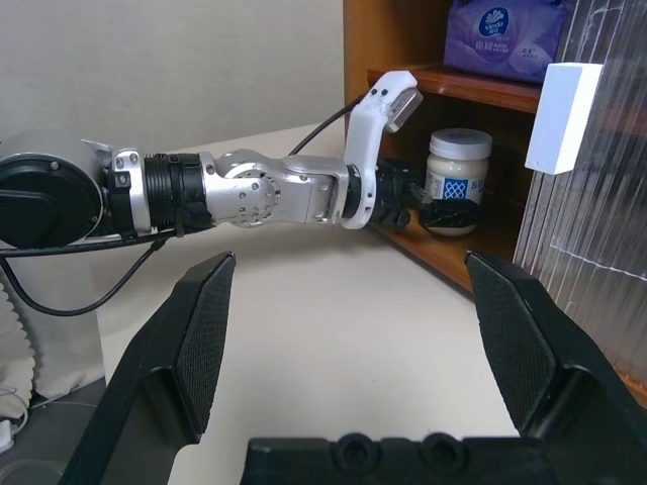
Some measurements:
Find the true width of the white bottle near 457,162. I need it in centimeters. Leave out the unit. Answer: 5.3
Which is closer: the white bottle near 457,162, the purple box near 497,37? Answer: purple box
